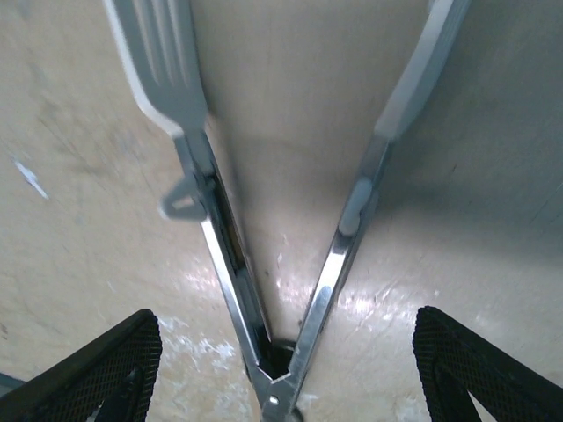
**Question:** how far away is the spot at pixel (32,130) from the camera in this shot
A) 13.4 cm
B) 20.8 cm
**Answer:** B) 20.8 cm

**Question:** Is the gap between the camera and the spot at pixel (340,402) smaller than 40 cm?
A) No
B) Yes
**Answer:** B) Yes

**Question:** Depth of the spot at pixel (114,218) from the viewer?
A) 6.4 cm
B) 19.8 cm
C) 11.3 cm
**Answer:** B) 19.8 cm

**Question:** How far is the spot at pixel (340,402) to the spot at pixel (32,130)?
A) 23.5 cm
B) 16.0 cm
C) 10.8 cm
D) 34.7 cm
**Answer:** A) 23.5 cm

